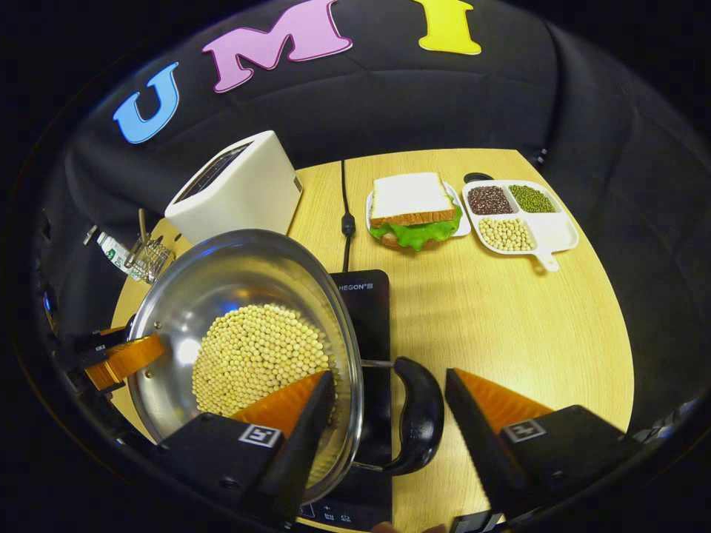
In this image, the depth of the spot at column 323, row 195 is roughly forty-three centimetres.
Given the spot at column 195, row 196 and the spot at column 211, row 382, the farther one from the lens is the spot at column 195, row 196.
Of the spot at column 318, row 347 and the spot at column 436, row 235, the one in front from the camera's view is the spot at column 318, row 347.
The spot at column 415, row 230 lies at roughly twenty-seven centimetres from the camera.
